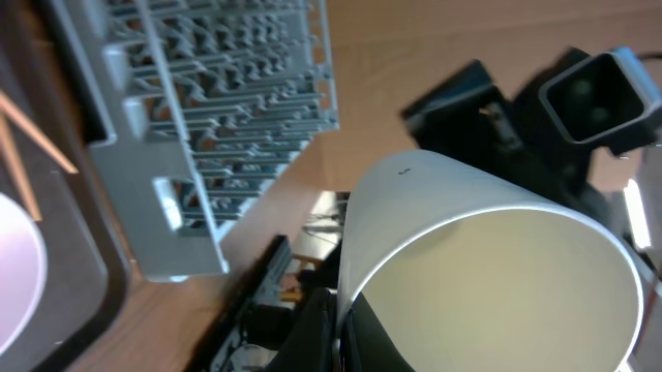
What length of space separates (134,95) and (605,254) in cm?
30.7

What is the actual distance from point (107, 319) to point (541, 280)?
0.351 metres

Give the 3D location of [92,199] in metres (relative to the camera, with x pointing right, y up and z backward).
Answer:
(-0.212, -0.012, -0.293)

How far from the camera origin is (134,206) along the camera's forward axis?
1.037 ft

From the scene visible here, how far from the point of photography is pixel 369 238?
0.299 ft

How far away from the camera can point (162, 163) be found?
288mm

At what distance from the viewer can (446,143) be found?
24.4 cm

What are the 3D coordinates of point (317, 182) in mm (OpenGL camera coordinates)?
(-46, 12, -928)

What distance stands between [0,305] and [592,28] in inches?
38.02

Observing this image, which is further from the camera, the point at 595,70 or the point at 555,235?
the point at 595,70

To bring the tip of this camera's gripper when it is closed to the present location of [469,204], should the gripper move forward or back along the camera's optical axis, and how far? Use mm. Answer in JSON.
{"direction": "back", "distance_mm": 18}

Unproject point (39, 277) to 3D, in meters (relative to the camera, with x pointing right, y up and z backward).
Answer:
(-0.192, -0.060, -0.218)

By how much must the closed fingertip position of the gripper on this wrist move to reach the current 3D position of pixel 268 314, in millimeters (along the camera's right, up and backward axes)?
(-97, -160, -410)

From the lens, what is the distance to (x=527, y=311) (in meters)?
0.118

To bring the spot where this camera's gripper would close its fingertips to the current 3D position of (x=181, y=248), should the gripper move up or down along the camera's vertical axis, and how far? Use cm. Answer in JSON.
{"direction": "down", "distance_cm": 2.7}

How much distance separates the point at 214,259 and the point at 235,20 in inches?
14.13

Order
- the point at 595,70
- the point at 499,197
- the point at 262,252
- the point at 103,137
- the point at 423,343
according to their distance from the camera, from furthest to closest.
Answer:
the point at 262,252, the point at 103,137, the point at 595,70, the point at 423,343, the point at 499,197

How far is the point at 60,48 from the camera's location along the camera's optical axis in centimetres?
26.6

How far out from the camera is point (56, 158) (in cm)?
25.9

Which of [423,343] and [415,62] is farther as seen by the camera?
[415,62]

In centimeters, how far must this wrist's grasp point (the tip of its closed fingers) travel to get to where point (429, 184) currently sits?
4.6

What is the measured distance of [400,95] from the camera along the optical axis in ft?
2.730

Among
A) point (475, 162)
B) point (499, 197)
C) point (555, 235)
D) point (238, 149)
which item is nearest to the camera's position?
point (499, 197)

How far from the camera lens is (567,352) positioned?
0.103 m

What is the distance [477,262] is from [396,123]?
2.496 ft

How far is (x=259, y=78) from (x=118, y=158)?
1.076ft

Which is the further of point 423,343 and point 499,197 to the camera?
point 423,343
